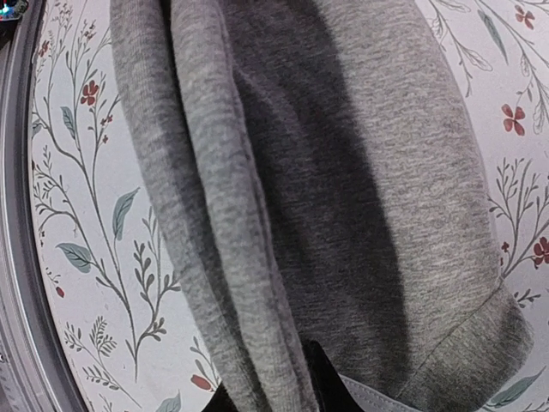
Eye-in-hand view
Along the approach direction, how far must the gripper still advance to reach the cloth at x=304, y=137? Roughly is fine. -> approximately 5 cm
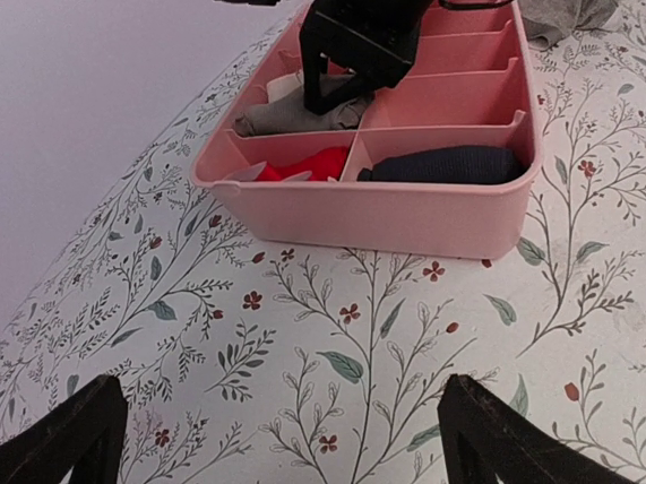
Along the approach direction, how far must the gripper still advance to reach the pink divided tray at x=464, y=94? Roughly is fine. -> approximately 21 cm
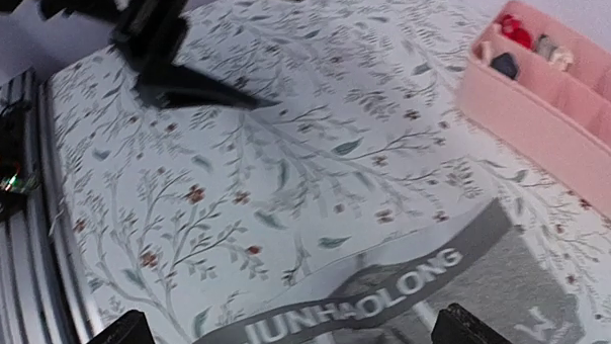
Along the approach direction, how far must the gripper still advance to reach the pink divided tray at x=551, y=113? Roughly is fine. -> approximately 20 cm
